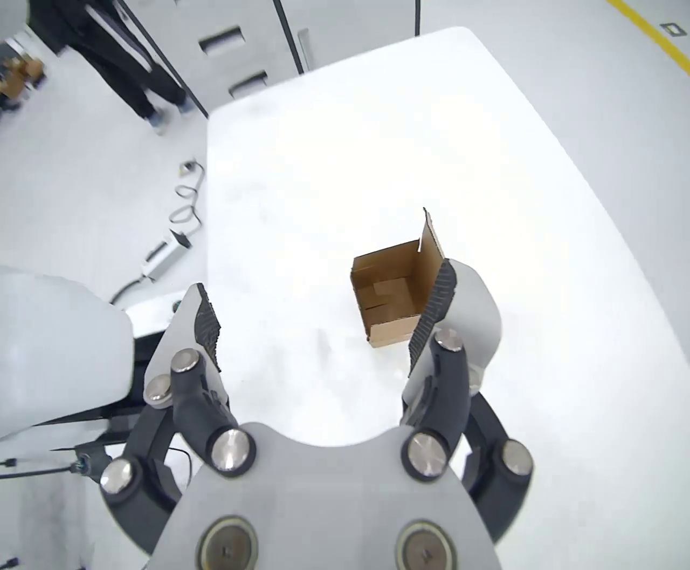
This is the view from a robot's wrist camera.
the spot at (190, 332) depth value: 0.090 m.
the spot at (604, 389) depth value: 0.259 m.
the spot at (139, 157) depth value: 1.686 m.
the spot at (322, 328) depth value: 0.369 m.
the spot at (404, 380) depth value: 0.320 m.
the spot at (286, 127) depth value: 0.507 m.
